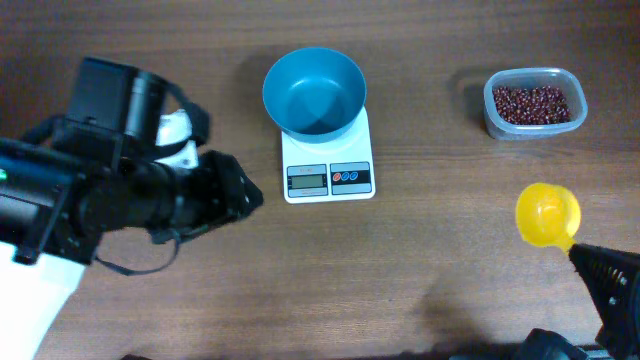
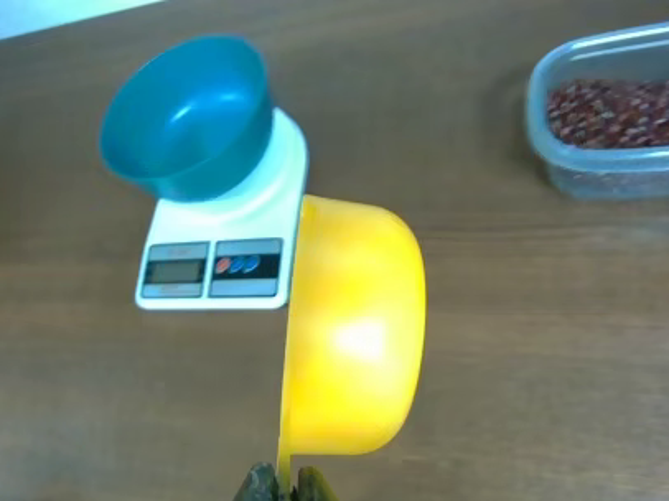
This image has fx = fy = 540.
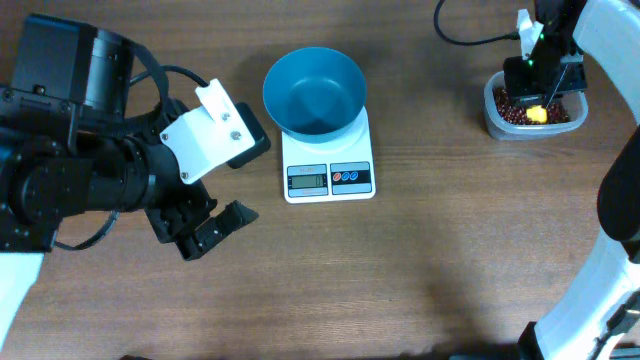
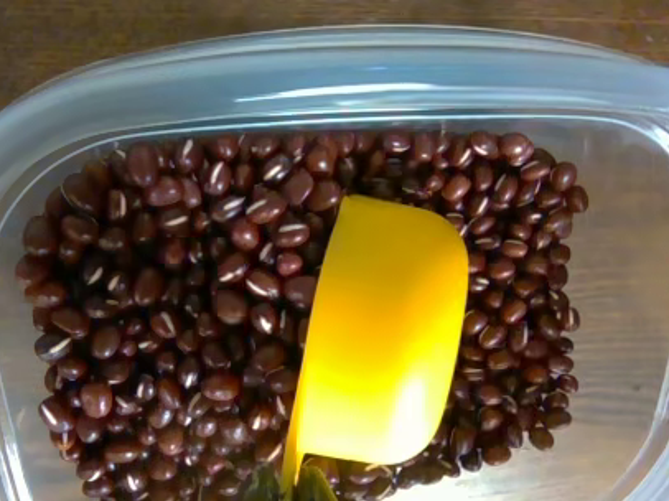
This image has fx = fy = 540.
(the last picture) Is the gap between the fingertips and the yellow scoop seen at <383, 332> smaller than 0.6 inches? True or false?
False
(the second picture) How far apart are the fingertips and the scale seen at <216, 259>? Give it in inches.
16.2
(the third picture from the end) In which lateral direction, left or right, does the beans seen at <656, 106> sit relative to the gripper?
right
